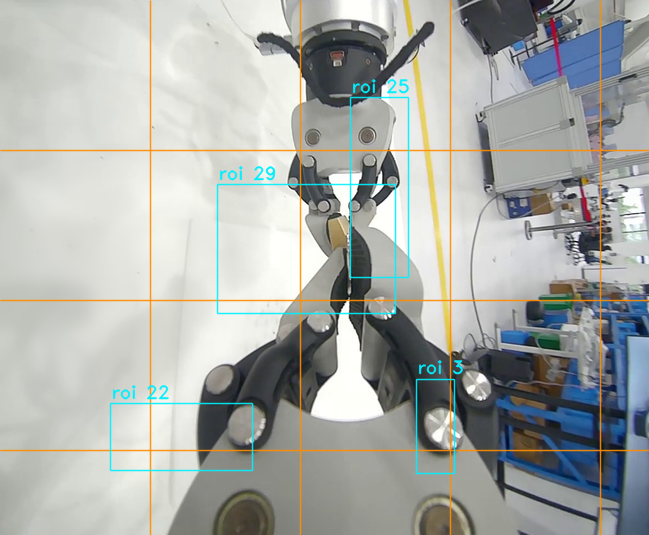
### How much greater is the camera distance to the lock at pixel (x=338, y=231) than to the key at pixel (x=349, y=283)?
7 centimetres

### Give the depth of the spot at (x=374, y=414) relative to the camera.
46 centimetres

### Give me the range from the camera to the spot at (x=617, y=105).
192 centimetres

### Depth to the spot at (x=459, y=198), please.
230 centimetres

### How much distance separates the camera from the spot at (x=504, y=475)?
226 centimetres

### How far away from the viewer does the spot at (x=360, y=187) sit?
19 centimetres

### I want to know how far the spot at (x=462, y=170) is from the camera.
238 centimetres

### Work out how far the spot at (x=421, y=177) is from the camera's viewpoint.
192 centimetres

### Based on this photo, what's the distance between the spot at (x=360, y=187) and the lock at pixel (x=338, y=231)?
4 centimetres

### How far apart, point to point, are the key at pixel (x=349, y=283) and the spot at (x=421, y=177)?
207 centimetres

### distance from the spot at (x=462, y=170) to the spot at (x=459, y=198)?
32 centimetres

